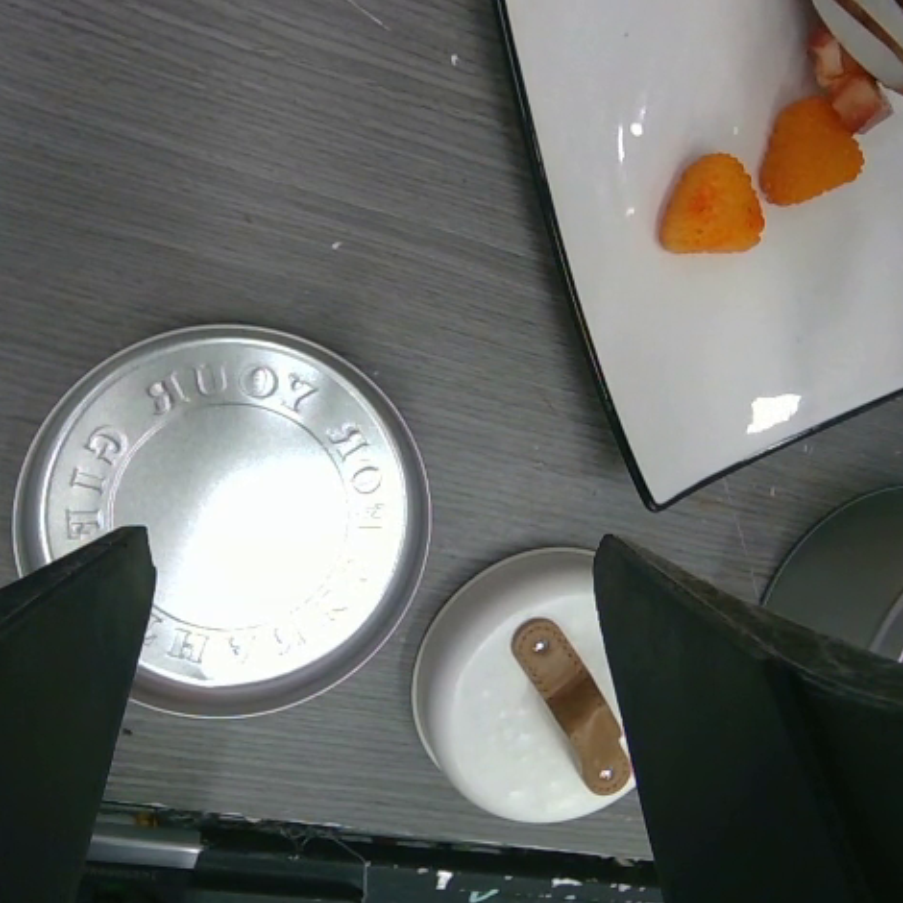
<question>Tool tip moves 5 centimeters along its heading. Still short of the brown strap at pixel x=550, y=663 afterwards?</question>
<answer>no</answer>
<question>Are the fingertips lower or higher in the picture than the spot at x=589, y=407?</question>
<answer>lower</answer>
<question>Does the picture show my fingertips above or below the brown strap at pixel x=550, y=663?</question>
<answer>above</answer>
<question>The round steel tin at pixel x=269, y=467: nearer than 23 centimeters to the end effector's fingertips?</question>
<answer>yes</answer>
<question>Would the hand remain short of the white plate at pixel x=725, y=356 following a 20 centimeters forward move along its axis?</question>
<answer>no</answer>
